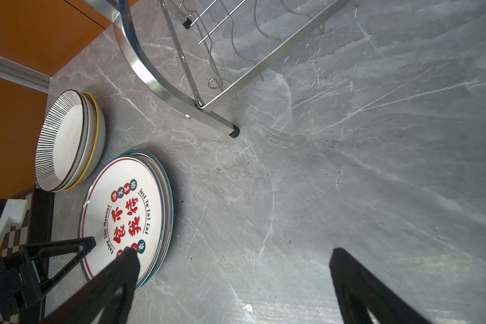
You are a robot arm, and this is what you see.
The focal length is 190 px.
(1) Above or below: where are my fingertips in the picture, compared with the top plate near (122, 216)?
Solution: Below
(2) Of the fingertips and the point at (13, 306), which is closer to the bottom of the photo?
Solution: The point at (13, 306)
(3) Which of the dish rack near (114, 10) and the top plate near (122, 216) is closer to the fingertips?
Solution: The dish rack
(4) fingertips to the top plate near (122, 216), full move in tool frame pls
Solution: Left by 200 mm, down by 151 mm, forward by 180 mm
